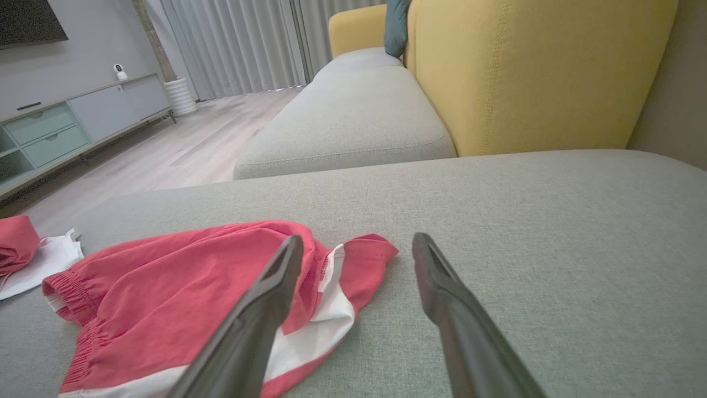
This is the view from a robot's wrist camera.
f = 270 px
1. Range to the low cabinet seen at (66, 121)?
(a) 180.7 cm (b) 259.9 cm
a
2. Distance of the spot at (341, 292) from the lens?
(a) 21.7 cm (b) 15.1 cm
a
3. Which one is closer to the lens, the yellow backrest seen at (524, 71) or the spot at (311, 245), in this image?
(a) the spot at (311, 245) (b) the yellow backrest seen at (524, 71)
a
4. What depth does the camera see the spot at (116, 162) at?
(a) 203.5 cm (b) 130.1 cm (c) 497.8 cm (d) 318.3 cm
a
